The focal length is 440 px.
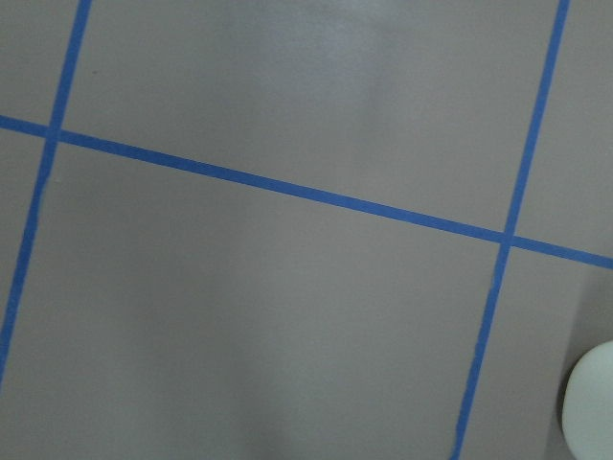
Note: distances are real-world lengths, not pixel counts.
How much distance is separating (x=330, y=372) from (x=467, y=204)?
192mm

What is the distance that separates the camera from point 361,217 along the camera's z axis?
0.387 meters

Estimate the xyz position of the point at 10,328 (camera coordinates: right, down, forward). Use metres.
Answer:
(-0.245, 0.082, 0.364)

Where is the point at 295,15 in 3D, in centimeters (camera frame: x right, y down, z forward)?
(-1.0, -18.1, 37.6)

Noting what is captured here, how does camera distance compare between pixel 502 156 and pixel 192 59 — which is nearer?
pixel 192 59

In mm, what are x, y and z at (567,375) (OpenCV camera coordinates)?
(241, 136, 410)

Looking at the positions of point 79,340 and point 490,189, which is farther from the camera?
point 490,189

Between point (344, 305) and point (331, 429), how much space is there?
111 mm

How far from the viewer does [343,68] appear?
382 millimetres

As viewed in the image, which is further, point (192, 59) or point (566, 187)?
point (566, 187)

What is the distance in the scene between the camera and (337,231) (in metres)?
0.386

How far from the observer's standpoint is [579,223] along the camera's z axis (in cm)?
40.6

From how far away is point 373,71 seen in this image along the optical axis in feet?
1.260

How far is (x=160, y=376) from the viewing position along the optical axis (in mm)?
376

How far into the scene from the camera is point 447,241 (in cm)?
39.5

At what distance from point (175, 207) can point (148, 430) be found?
191 millimetres

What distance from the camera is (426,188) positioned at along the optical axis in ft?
1.285

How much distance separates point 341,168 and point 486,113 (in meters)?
0.139

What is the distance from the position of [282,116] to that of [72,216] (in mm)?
193

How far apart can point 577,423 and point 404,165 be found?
26.9cm

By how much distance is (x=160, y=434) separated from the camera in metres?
0.377
